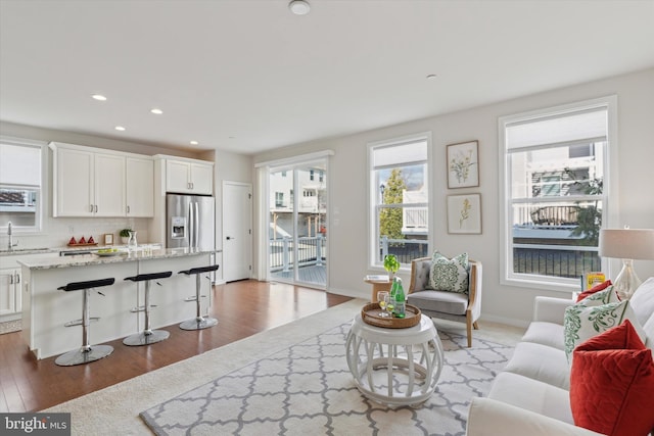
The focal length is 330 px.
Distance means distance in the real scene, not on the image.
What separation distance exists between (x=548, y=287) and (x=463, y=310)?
1.20m

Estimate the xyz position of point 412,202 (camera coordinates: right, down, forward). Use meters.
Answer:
(1.26, -0.23, 4.79)

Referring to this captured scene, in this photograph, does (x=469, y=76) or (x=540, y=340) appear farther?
(x=469, y=76)

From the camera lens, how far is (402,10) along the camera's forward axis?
2.18 meters

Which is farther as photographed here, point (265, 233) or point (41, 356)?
point (265, 233)

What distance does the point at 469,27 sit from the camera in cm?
237

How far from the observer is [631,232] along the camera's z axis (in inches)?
102

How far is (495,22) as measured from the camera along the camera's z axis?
2.32 m

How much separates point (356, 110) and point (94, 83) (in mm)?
2840

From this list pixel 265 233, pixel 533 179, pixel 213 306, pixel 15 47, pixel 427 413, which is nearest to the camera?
pixel 427 413

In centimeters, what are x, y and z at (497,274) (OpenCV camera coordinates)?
(206, 68, 394)

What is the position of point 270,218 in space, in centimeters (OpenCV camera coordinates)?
(-117, 0, 673)

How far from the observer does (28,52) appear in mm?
2641

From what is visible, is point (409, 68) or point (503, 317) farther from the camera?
point (503, 317)

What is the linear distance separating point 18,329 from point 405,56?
5.25 meters

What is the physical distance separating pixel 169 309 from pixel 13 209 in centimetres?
284

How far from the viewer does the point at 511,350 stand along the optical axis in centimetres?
302

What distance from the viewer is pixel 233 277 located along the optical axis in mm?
6496

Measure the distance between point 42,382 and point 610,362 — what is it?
358 cm

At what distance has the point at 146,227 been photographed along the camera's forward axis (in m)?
5.93

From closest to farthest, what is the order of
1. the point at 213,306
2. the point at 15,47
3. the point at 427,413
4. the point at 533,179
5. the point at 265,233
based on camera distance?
the point at 427,413, the point at 15,47, the point at 533,179, the point at 213,306, the point at 265,233

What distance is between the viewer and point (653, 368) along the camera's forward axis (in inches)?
41.2

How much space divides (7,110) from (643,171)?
7.06 metres
